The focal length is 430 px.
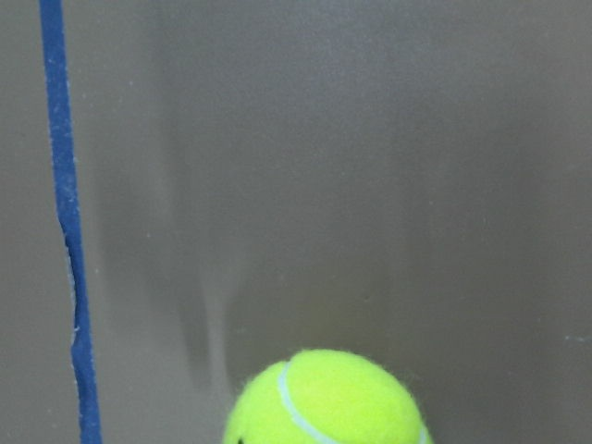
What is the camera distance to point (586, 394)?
0.174 m

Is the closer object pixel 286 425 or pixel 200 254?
pixel 286 425

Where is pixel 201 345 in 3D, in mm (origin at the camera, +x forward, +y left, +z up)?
(184, 41, -54)

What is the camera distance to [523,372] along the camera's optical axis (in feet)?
0.577

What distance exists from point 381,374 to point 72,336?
0.136m

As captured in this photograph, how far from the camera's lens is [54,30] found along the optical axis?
0.593ft

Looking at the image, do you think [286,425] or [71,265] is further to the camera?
[71,265]

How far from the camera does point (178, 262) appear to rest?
0.600 feet

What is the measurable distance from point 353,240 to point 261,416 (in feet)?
0.260

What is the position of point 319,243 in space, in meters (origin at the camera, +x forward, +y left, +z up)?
(0.179, -0.010, -0.010)

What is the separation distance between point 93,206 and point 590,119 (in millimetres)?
208

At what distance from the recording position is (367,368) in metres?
0.138

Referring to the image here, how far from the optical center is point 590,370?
17.3cm

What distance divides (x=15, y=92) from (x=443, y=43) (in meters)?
0.181

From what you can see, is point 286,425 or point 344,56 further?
point 344,56

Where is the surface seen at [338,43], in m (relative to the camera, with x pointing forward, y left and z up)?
(0.173, -0.017, 0.072)

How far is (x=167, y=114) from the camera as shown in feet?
0.589

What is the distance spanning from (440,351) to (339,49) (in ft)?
0.432

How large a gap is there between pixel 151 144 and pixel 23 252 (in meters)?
0.075

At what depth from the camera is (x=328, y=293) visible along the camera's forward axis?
0.180 m

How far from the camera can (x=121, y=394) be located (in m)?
0.189
